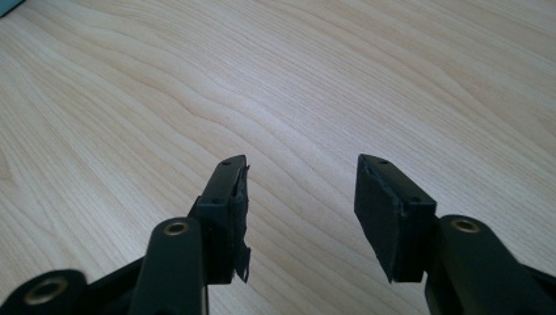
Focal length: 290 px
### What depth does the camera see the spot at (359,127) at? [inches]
Roughly 7.0 in from the viewpoint.

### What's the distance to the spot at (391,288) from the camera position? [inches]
Roughly 5.6 in.

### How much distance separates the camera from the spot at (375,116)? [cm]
Its depth is about 18.0 cm.

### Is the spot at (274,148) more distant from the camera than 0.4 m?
nope

